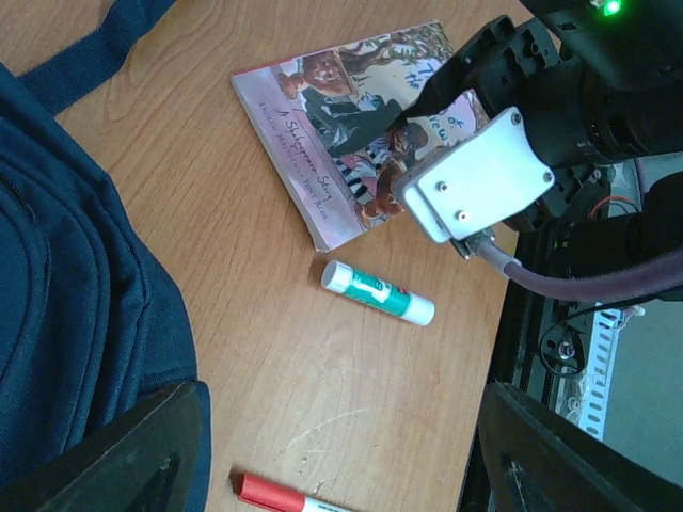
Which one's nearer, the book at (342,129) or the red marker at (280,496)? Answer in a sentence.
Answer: Between the book at (342,129) and the red marker at (280,496), the one more in the foreground is the red marker.
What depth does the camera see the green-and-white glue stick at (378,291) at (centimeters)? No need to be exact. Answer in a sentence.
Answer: The green-and-white glue stick at (378,291) appears at a camera distance of 27 cm.
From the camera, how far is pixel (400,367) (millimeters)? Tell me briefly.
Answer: Measured from the camera, pixel (400,367) is 298 mm away.
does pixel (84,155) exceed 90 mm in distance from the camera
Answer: yes
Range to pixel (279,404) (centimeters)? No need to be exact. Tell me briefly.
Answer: Pixel (279,404) appears at a camera distance of 26 cm.
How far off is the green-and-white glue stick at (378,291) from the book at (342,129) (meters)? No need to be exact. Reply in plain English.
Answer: Straight-line distance, the book at (342,129) to the green-and-white glue stick at (378,291): 0.12 m.
